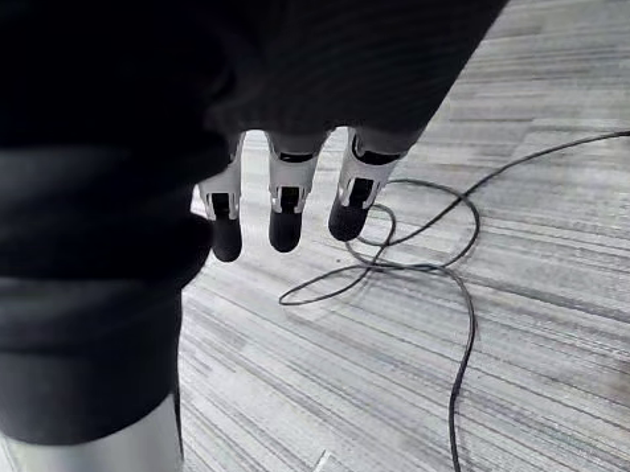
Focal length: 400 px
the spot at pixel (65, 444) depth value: 50 millimeters
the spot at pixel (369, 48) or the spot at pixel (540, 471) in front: the spot at pixel (369, 48)
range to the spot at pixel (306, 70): 70 millimeters
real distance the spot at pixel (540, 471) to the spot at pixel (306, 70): 521 millimeters
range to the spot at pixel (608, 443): 429 millimeters
